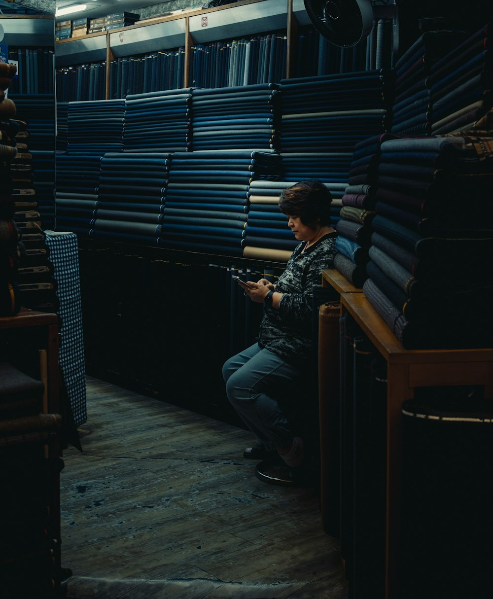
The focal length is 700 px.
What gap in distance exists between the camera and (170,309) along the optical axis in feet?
14.0

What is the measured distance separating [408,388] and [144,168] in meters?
3.35

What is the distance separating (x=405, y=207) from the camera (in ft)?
5.14

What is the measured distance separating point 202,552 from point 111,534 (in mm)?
381

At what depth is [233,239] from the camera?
12.7ft

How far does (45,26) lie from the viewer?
11.7ft

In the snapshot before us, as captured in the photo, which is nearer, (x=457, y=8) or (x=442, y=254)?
(x=442, y=254)

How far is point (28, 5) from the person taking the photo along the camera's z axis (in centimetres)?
350

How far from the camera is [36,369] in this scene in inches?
81.3

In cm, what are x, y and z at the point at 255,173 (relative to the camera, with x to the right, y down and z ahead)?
(5, -68, 378)

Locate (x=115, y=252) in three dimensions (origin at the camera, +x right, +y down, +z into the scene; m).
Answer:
(-0.87, -0.31, 4.62)

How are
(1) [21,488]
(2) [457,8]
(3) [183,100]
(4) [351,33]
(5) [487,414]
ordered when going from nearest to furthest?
(5) [487,414]
(1) [21,488]
(2) [457,8]
(4) [351,33]
(3) [183,100]

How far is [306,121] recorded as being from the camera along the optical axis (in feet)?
11.8

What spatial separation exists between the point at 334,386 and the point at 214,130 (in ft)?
6.86

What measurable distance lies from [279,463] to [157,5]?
5355mm

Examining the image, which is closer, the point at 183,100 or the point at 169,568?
the point at 169,568

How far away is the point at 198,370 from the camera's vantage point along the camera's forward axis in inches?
163

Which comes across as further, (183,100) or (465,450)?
(183,100)

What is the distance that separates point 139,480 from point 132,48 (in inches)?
120

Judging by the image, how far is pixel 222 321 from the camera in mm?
3953

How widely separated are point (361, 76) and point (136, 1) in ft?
13.8

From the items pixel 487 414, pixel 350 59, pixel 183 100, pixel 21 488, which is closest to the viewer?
pixel 487 414

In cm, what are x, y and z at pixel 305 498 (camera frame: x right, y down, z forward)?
(26, 86, 299)
